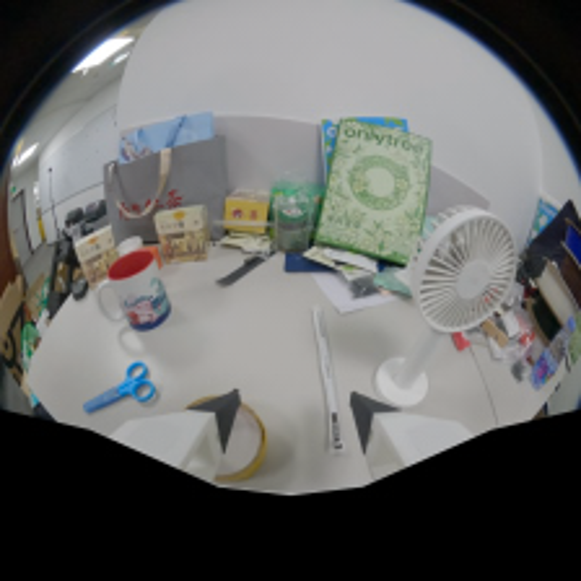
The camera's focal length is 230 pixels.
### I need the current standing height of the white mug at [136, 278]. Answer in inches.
3.6

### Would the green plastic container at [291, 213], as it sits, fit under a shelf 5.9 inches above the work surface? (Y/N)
Y

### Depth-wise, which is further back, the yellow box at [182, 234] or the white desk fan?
yellow box

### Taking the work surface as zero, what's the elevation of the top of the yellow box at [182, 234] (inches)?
4.3

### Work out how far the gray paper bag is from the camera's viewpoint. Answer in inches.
14.4

